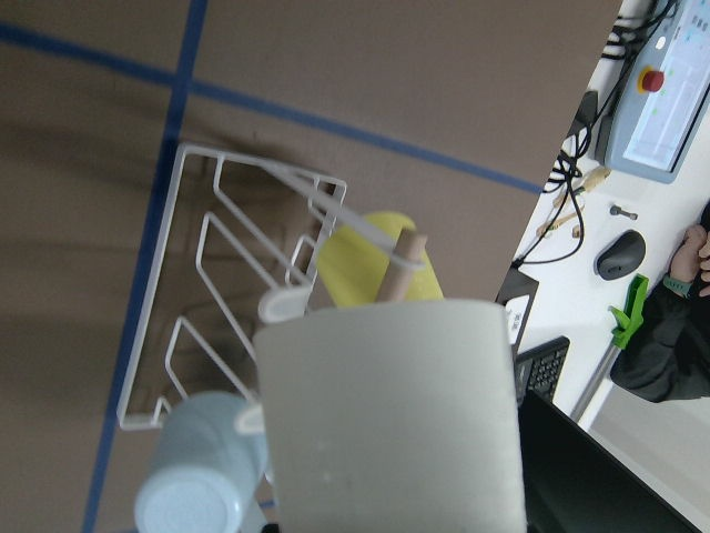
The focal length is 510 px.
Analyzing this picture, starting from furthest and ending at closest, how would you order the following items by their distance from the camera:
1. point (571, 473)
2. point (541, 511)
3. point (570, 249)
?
point (570, 249) > point (541, 511) > point (571, 473)

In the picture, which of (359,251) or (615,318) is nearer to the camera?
(359,251)

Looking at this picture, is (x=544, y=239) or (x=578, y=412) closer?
(x=544, y=239)

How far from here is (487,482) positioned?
0.112 metres

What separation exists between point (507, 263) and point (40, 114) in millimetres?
471

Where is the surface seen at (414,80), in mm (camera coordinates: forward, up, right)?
(419, 151, 47)

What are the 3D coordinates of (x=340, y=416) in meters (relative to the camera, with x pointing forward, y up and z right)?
(0.111, -0.033, -0.004)

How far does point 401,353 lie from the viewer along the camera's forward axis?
11.1cm

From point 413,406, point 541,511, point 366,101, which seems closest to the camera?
point 413,406

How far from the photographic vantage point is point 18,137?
0.293 metres

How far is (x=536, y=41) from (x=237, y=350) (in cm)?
38.7

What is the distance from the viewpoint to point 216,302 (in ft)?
1.331

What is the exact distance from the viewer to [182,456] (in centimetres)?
28.0

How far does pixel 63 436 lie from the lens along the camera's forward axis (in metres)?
0.387

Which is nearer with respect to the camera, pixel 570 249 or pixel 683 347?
pixel 570 249

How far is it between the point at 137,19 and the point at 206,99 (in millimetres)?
60

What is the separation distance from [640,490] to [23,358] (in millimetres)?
603

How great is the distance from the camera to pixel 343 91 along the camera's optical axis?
389 mm

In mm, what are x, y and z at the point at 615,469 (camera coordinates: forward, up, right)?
(582, -232, 294)

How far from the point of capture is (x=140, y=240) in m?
0.354

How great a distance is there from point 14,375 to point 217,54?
256mm

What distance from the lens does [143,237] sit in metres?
0.355

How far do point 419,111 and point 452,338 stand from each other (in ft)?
1.158
